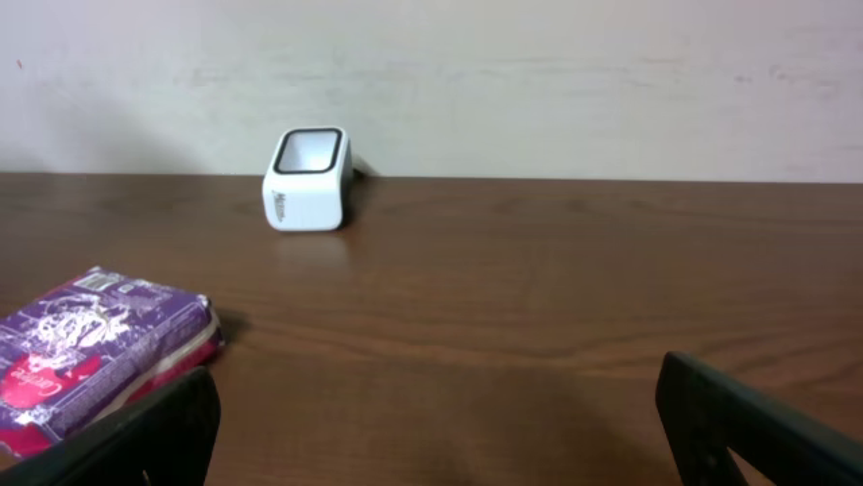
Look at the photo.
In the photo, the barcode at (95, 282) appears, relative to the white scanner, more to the left.
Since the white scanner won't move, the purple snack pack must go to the right in the image to meet it.
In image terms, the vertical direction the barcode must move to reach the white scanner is up.
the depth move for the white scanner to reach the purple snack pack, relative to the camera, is closer
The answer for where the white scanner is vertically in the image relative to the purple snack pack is up.
